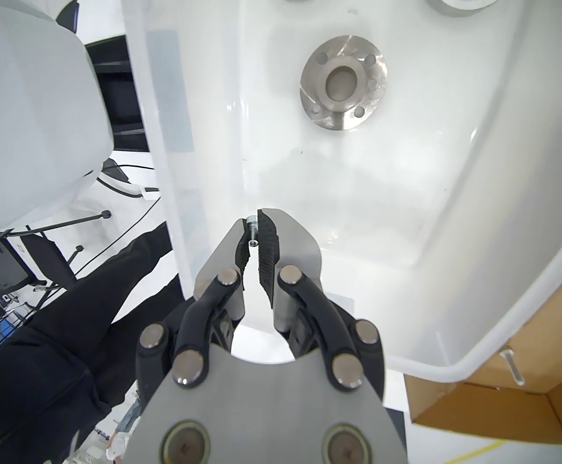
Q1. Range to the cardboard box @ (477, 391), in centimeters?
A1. 24.6

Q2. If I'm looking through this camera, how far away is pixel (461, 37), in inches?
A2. 4.4

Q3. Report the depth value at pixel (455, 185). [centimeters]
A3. 15.5

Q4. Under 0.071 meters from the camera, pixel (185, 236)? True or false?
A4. False

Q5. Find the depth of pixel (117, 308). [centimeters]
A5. 69.5

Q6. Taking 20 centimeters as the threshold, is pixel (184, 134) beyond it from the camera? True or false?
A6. False

